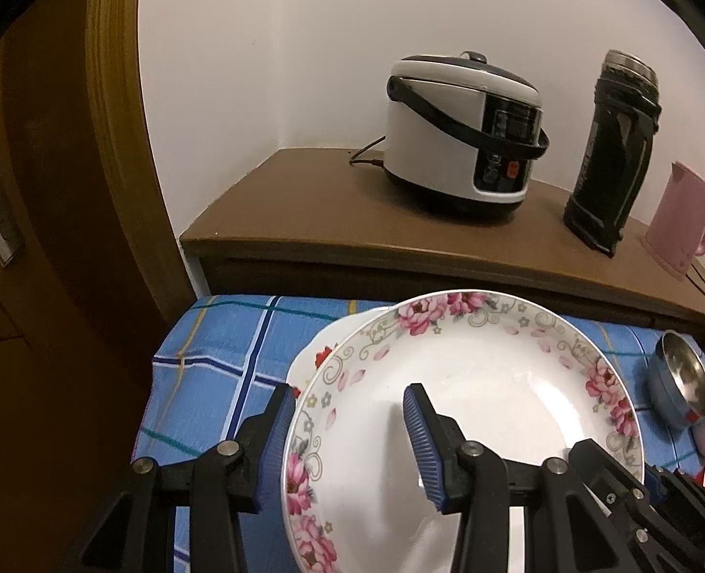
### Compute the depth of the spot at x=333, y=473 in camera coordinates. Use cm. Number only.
10.4

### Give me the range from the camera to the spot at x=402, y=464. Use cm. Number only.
11.1

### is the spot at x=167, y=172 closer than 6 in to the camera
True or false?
false

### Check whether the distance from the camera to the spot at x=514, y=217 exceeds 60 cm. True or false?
false

